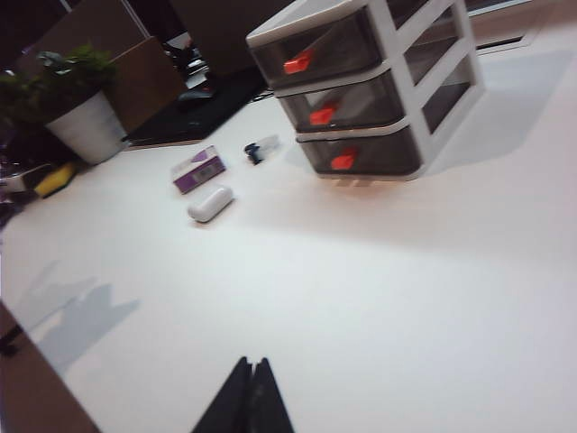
Query: Please tell me how long the white-and-purple box is. Use mm. Tell me briefly.
Result: Lengthwise, the white-and-purple box comes in at around 72 millimeters.
Query: Tell me the distance from the viewpoint to the white-and-purple box. Use mm. Use a full sentence.
Result: The photo places the white-and-purple box at a depth of 572 millimeters.
